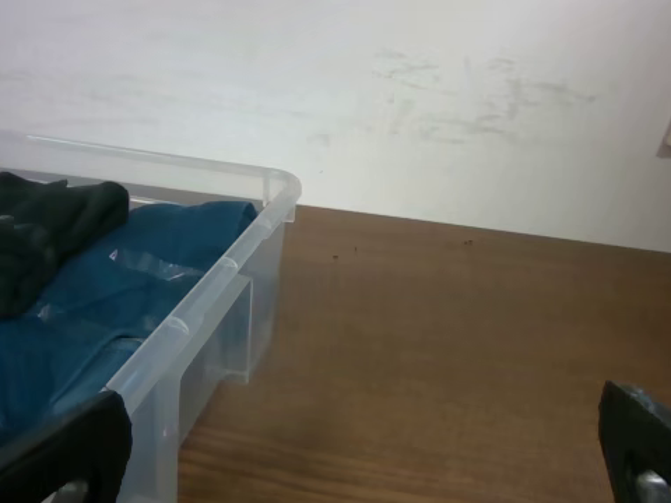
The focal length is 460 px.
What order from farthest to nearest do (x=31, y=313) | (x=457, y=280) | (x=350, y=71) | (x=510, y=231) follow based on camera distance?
1. (x=510, y=231)
2. (x=350, y=71)
3. (x=457, y=280)
4. (x=31, y=313)

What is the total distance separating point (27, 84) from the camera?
0.61 metres

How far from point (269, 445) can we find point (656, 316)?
16.81 inches

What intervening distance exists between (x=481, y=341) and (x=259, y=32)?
436mm

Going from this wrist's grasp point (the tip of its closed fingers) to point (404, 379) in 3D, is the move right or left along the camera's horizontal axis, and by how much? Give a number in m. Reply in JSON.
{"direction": "right", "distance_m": 0.053}

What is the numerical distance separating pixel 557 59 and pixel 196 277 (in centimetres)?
48.3

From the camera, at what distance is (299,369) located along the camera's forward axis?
0.36 m

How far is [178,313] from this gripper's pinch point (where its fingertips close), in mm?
116

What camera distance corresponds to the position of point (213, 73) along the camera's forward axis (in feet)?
1.89

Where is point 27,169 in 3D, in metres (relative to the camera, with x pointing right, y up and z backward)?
(-0.254, 0.067, -0.376)

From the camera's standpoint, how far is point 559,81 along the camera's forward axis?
0.53 meters

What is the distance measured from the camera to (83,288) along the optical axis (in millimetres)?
267

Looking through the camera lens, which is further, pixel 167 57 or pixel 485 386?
pixel 167 57

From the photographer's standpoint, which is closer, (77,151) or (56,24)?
(77,151)

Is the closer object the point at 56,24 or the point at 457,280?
the point at 457,280

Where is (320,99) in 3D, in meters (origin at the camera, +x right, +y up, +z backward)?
(-0.018, 0.193, -0.577)

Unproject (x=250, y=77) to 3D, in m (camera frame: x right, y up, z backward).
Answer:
(-0.107, 0.220, -0.574)

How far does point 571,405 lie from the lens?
1.140 ft

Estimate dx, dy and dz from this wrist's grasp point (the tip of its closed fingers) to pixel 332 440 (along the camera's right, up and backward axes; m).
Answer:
(-0.004, -0.091, -0.206)

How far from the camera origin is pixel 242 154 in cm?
62.4

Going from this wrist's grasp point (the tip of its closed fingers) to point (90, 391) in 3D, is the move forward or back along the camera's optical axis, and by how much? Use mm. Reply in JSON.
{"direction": "forward", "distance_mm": 105}

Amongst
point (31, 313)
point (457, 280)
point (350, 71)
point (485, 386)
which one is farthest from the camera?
point (350, 71)

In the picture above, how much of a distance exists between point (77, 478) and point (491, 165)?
591 mm

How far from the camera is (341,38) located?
540 millimetres

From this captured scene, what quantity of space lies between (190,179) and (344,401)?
20.8cm

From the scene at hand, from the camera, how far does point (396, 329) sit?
0.42 meters

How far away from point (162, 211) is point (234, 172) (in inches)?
2.35
